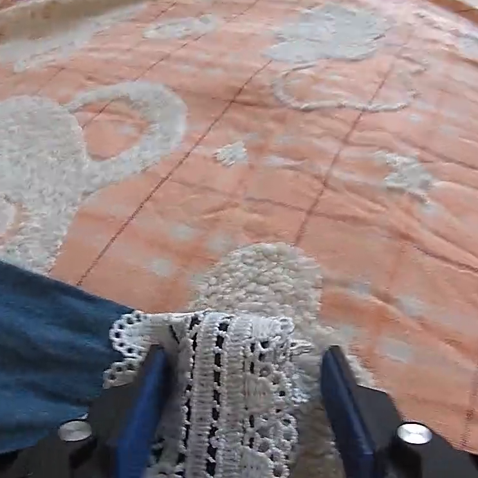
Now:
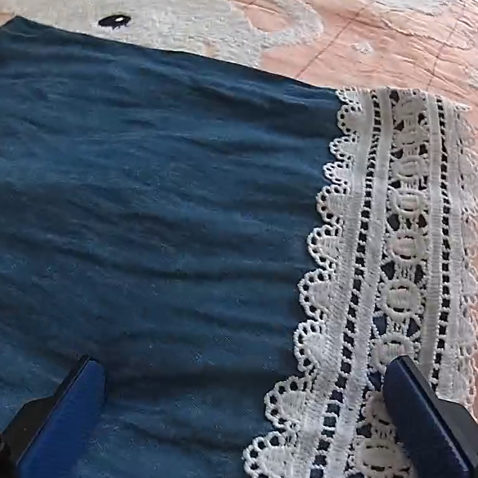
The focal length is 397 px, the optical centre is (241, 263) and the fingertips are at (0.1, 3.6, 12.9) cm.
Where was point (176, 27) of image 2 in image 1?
[0, 180]
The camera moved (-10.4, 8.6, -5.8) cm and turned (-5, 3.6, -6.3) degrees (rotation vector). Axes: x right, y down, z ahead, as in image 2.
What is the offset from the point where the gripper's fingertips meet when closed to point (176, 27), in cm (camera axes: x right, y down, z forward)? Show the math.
In image 1: (0, 180)
Lens distortion: too large to triangulate
Estimated depth ≈ 24.8 cm
Right of the camera ≈ -4.7 cm
Down from the camera ≈ -17.0 cm
Offset = (right, down, depth) − fingertips = (-4.7, -17.0, 24.8) − (0.1, 3.6, 12.9) = (-4.8, -20.6, 11.9) cm
Would closing now pinch that exact spot? no
